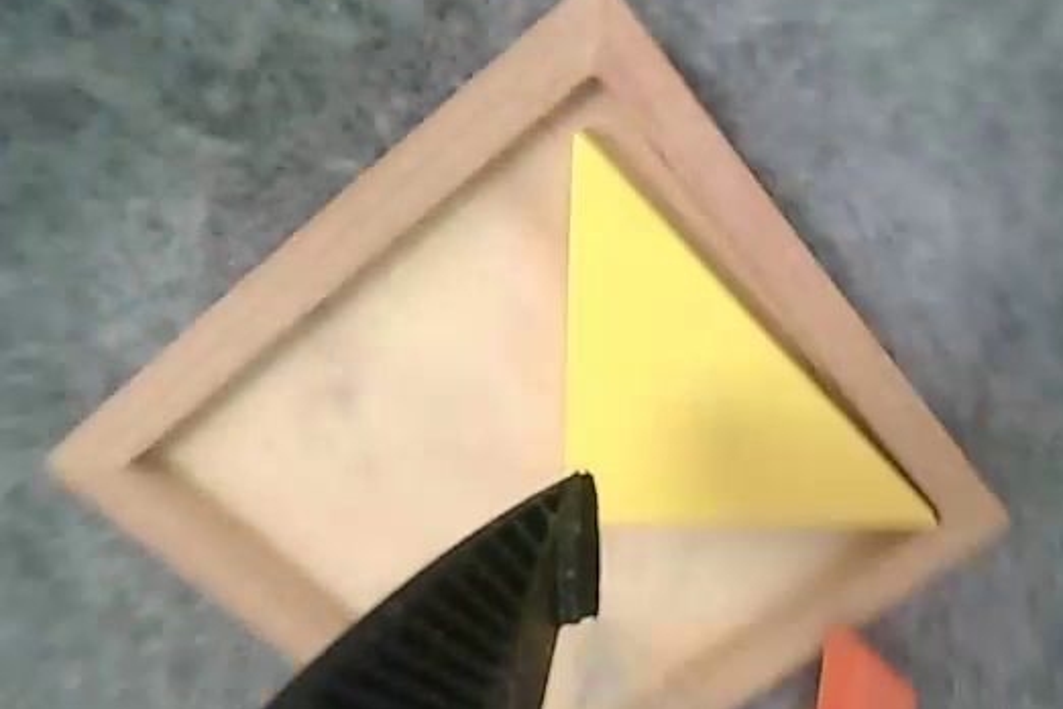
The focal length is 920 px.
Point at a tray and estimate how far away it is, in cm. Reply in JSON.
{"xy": [337, 225], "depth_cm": 15.0}
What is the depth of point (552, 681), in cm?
19.0
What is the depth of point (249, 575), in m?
0.18
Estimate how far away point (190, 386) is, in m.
0.16
